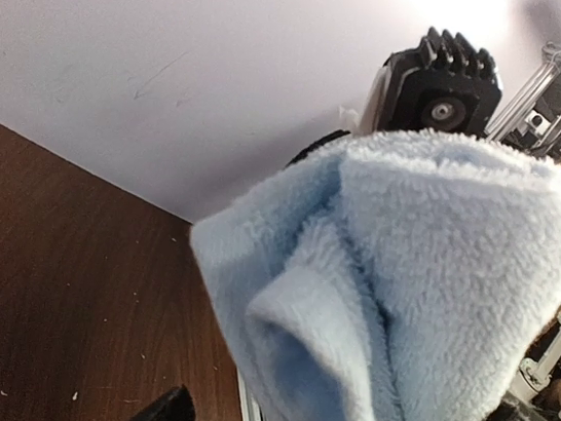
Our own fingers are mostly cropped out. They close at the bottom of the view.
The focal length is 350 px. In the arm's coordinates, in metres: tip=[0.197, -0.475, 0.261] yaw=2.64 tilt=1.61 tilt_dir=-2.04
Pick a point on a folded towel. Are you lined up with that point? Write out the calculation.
Folded towel: at (427, 285)
Spot straight below the gripper: below the picture
Offset right in the picture ≈ -0.017 m
Offset up in the picture ≈ -0.011 m (as if seen from straight overhead; perspective puts the point's pixel above the landing spot)
Picture right, in the arm's axes = (cos(yaw), sin(yaw)) = (cos(2.64), sin(2.64)) = (-0.877, 0.481)
Picture up, in the arm's axes = (-sin(yaw), cos(yaw)) = (-0.481, -0.877)
Move = offset right × picture right + offset up × picture up = -0.017 × (-0.877, 0.481) + (-0.011) × (-0.481, -0.877) = (0.020, 0.001) m
Goal = tip + move = (0.197, -0.475) + (0.020, 0.001) = (0.217, -0.474) m
Length of the move = √(0.020² + 0.001²) = 0.02002 m
Lined up (within 0.02 m)? 0.02002 ≥ 0.02, so no
